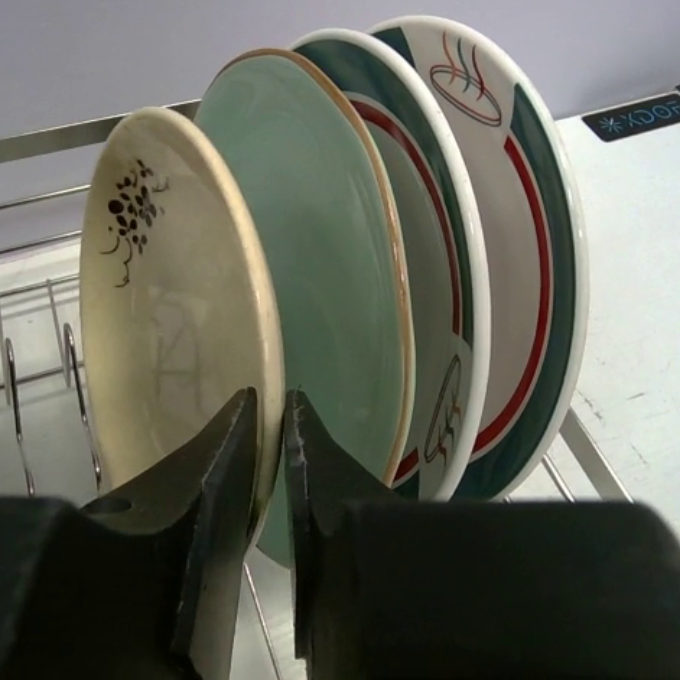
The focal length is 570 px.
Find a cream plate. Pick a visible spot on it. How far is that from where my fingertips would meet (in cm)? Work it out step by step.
Where the fingertips would meet: at (269, 405), depth ~ 14.9 cm
Cream plate: at (497, 113), depth ~ 18.2 cm
Forward = object depth - fingertip depth = 18.2 - 14.9 = 3.3 cm
Right of the fingertips ~ 7.2 cm
Down from the fingertips ~ -9.1 cm
Straight-line distance = sqrt(forward**2 + right**2 + down**2) = sqrt(3.3**2 + 7.2**2 + (-9.1)**2) = 12.1 cm
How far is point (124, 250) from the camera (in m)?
0.210
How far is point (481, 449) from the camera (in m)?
0.197
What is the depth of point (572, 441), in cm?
21.6
